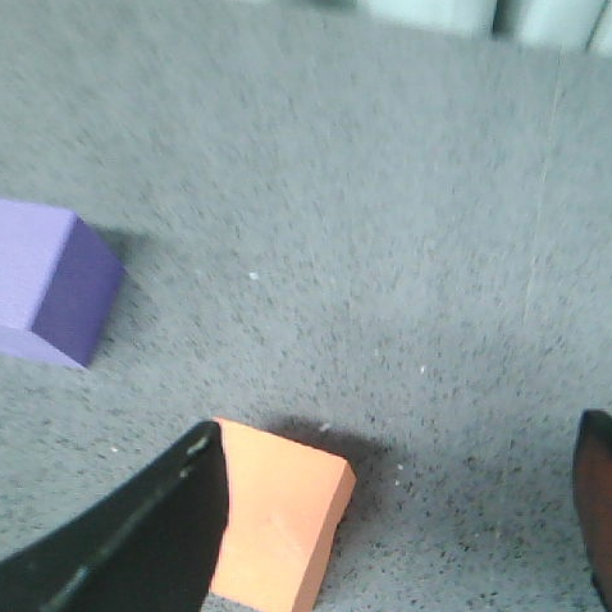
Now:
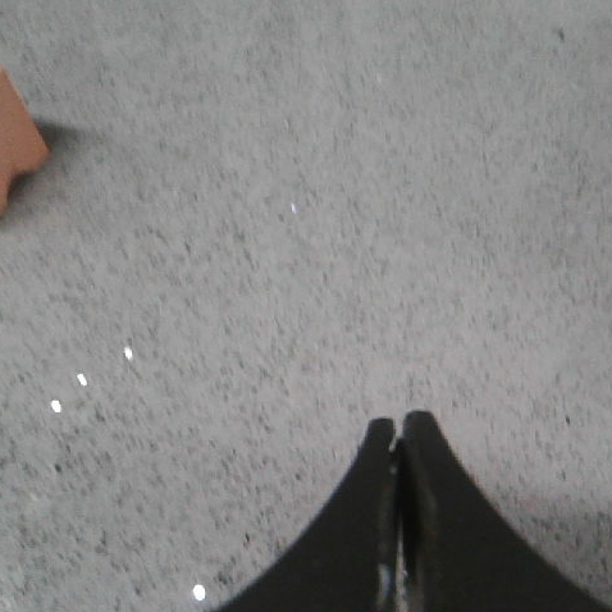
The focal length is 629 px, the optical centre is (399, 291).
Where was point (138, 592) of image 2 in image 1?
out of view
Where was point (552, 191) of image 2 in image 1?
out of view
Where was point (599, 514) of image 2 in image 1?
out of view
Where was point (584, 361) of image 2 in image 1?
out of view
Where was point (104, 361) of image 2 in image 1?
out of view
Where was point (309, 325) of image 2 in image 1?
out of view
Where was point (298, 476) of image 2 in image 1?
out of view
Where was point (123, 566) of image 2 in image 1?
out of view
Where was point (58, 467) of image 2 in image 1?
out of view
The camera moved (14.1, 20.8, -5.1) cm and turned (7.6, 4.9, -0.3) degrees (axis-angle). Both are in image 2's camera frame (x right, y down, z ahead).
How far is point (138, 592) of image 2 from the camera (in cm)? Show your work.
Match in image 1: out of view, so can't triangulate
Depth ≈ 23.8 cm
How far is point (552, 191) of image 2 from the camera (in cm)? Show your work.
Match in image 1: out of view, so can't triangulate
Depth ≈ 36.3 cm
